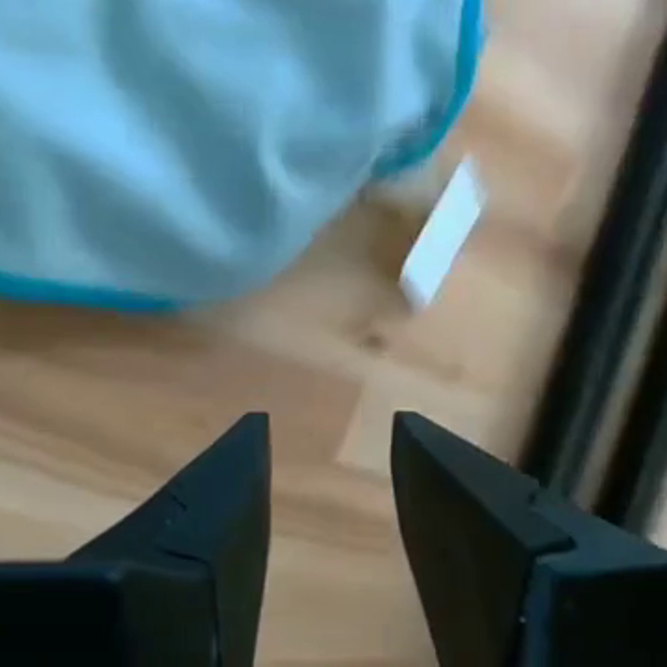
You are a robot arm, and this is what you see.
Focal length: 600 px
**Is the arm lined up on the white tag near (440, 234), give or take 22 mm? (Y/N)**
N.

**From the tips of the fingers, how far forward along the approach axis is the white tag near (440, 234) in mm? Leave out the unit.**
145

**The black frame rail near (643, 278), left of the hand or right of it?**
right

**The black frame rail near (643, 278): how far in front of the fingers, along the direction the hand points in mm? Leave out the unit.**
167

